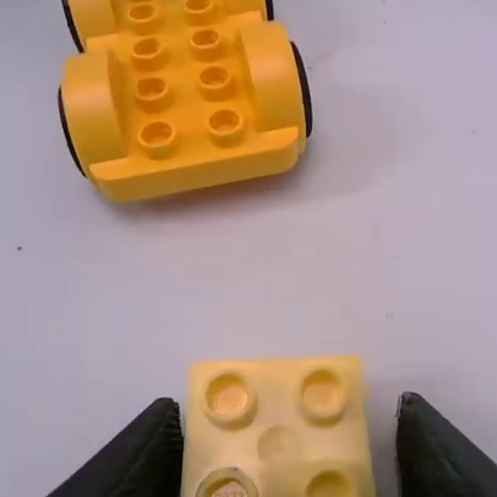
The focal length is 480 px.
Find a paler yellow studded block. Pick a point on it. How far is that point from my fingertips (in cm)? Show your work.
Where the fingertips would meet: pixel (287, 422), depth ≈ 9.5 cm
Paler yellow studded block: pixel (276, 462), depth ≈ 8.0 cm
Ahead = object depth − fingertip depth = 8.0 − 9.5 = -1.5 cm
Right of the fingertips ≈ -0.2 cm
Down from the fingertips ≈ 0.1 cm
Distance = √(ahead² + right² + down²) = √((-1.5)² + (-0.2)² + 0.1²) = 1.5 cm
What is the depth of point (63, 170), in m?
0.138
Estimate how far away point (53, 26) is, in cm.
17.2
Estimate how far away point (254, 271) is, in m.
0.120
